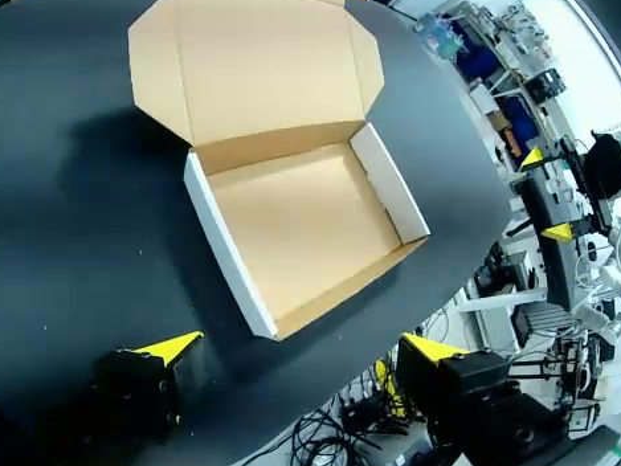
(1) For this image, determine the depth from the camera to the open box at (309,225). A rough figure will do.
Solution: 25 cm
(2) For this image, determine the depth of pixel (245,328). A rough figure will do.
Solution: 20 cm
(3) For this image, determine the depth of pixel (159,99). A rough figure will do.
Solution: 15 cm
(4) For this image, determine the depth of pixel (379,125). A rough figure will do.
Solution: 36 cm
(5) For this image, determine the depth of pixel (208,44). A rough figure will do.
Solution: 16 cm
